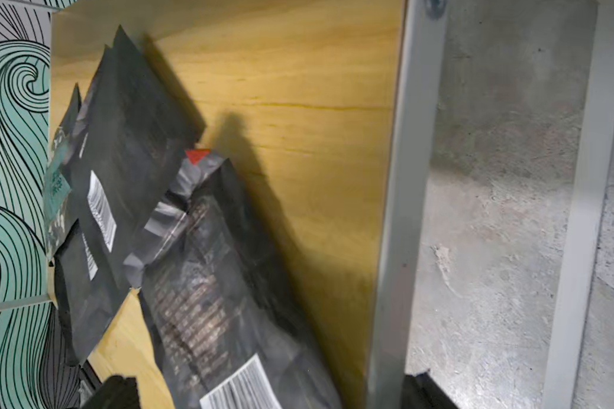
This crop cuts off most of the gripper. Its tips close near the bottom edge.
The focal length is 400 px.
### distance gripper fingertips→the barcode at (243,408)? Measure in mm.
15 mm.

